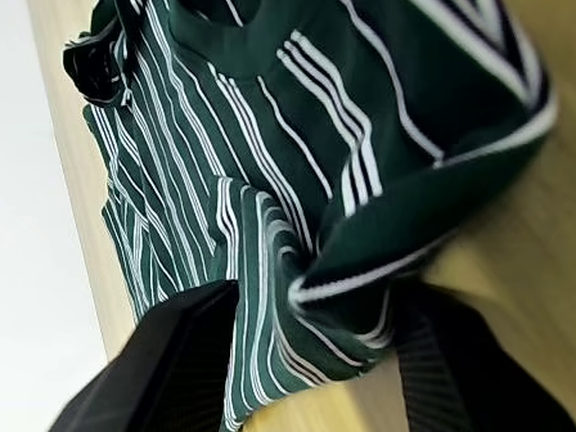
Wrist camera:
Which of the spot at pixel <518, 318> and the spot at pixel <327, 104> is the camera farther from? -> Farther: the spot at pixel <327, 104>
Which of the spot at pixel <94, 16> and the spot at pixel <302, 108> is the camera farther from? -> Farther: the spot at pixel <94, 16>
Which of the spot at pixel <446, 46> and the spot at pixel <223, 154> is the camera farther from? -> Farther: the spot at pixel <223, 154>
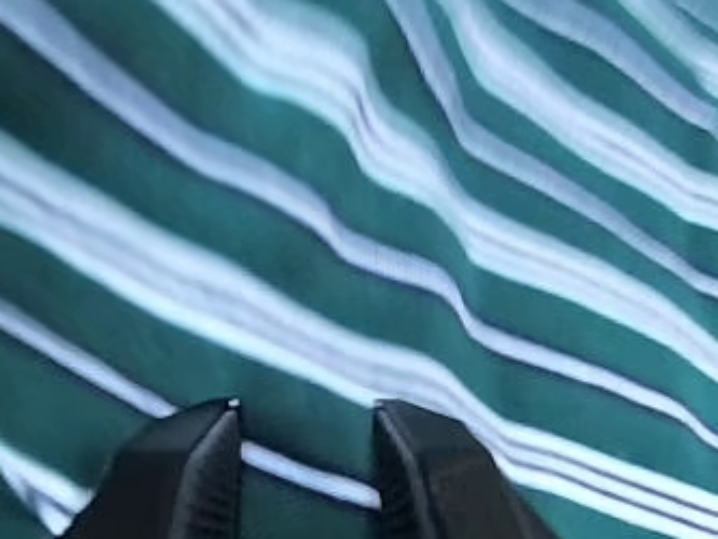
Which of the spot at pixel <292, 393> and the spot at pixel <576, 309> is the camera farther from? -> Farther: the spot at pixel <576, 309>
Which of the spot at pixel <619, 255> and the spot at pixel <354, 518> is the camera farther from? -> Farther: the spot at pixel <619, 255>
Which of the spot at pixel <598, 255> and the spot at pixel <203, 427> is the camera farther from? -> Farther: the spot at pixel <598, 255>
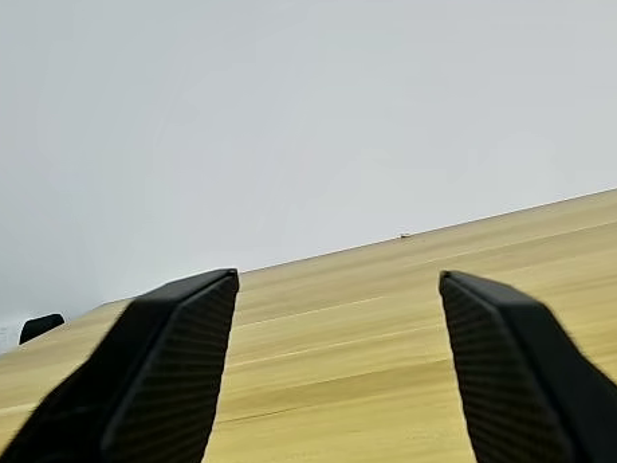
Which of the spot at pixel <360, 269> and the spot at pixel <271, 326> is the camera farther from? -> Farther: the spot at pixel <360, 269>
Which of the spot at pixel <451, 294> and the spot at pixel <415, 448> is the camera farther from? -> Farther: the spot at pixel <415, 448>
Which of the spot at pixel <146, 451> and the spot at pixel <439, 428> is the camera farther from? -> Farther: the spot at pixel <439, 428>
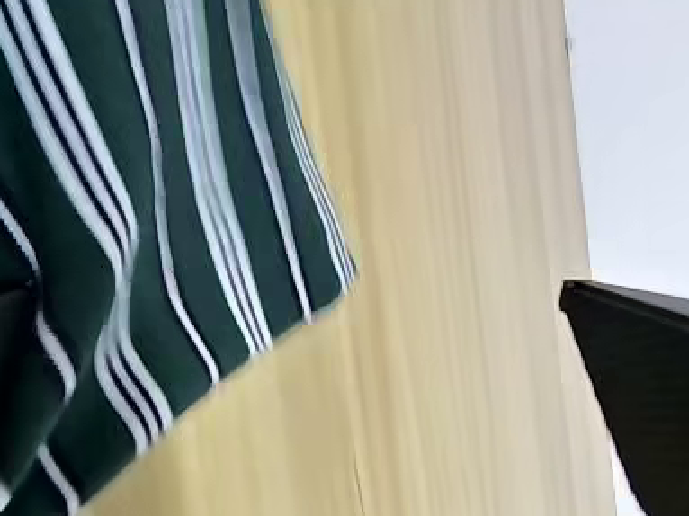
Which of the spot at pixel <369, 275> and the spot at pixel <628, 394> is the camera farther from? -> Farther: the spot at pixel <369, 275>
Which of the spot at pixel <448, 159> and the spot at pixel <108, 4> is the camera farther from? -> Farther: the spot at pixel <448, 159>
